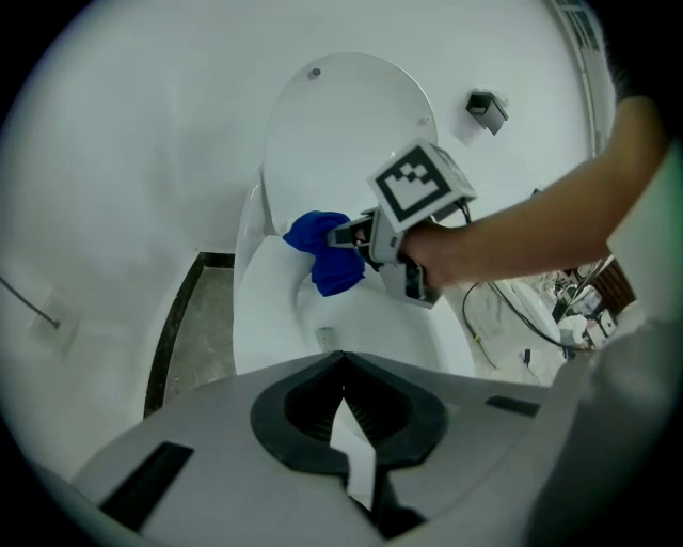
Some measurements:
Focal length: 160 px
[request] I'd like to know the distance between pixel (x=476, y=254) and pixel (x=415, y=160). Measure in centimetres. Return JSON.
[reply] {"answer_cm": 9.3}
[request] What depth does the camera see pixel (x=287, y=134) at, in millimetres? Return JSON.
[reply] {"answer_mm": 217}
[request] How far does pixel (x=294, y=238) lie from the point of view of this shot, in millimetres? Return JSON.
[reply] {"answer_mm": 255}
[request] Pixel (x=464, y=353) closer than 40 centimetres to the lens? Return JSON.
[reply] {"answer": true}
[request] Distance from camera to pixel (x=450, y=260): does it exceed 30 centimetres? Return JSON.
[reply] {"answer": false}
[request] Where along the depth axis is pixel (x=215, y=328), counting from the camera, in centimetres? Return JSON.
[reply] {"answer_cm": 48.9}
